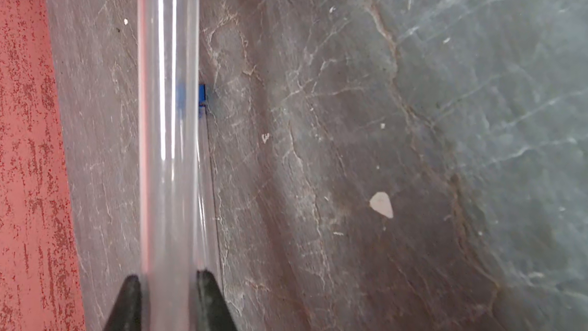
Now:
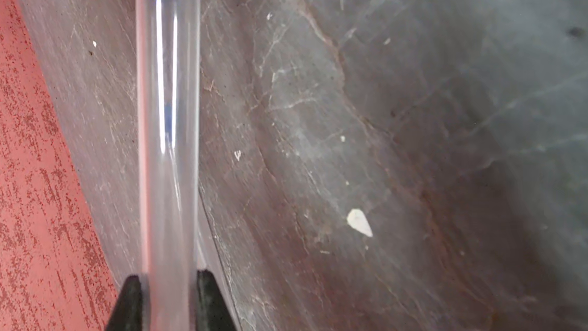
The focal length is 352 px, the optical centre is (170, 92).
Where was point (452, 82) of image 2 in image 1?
[501, 79]
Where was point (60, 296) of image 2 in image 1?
[22, 269]
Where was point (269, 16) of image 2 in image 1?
[331, 9]
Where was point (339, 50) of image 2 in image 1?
[397, 45]
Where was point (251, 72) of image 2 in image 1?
[300, 59]
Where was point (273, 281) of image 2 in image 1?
[274, 263]
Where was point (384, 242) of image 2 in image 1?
[403, 223]
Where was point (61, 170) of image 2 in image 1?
[48, 146]
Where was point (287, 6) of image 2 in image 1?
[353, 2]
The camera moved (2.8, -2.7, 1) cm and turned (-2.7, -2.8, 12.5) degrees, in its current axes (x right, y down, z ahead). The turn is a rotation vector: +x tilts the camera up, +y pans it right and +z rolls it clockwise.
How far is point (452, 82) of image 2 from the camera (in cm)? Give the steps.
In image 1: (501, 79)
Lens distortion: small
Corrected for the turn = (501, 79) rotated by (2.7, 2.8, -12.5) degrees = (524, -16)
Disparity in y = -16 - 82 = -98 px
Pixels from centre = -16 - 92 = -108 px
Depth = (focal length * move down - pixels from centre * move ahead) / disparity = (352 * (-2.7) - (-108) * 1) / (-98) = (-950.4 - (-108)) / (-98) = -842.4 / (-98) = 8.6 cm
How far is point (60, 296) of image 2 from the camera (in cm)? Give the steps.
In image 1: (22, 269)
Lens distortion: small, but non-square pixels can throw off triangulation
Depth: about 51.2 cm
